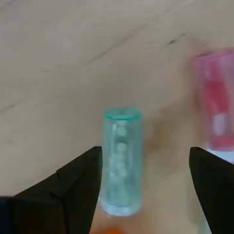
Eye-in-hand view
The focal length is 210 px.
Find the distance between the pinkish-red tube at <219, 103> and the camera. Report lengths in inches. Tell me briefly. Answer: 5.6 inches or so.
Estimate how far from the lens point <232, 90> is. Report lengths in inches. Tell me briefly. Answer: Approximately 5.5 inches.
Could you estimate how far point <173, 114> is from the camera? Report lengths in inches. Tell me briefly. Answer: About 5.9 inches from the camera.
